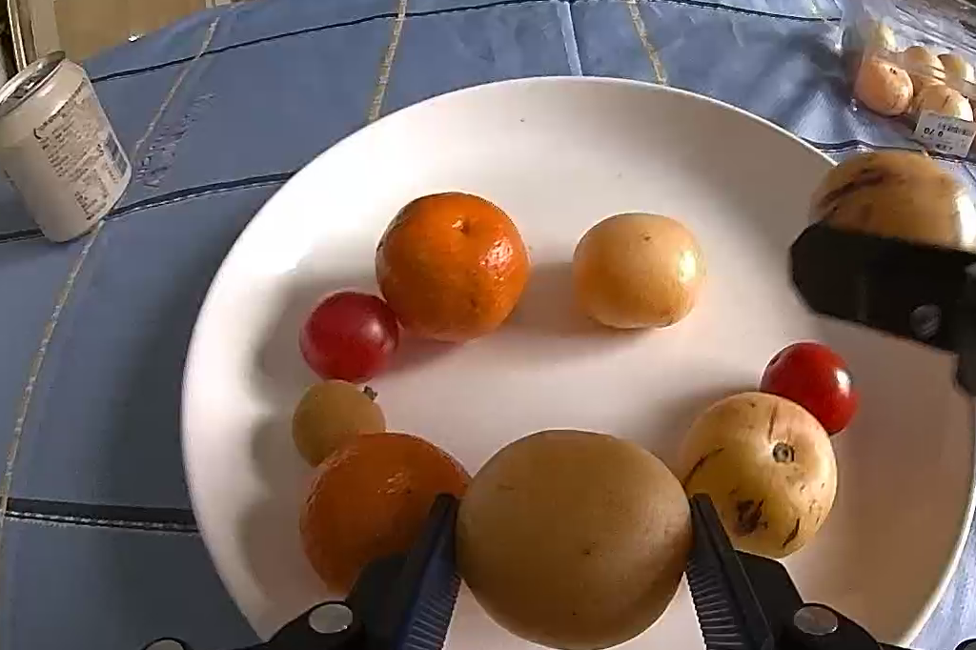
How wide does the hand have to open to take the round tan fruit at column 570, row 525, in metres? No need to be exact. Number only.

0.04

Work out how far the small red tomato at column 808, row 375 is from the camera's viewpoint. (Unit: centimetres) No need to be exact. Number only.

16

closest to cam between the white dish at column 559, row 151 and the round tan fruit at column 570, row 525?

round tan fruit

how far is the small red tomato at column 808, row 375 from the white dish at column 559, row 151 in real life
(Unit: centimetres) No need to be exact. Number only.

14

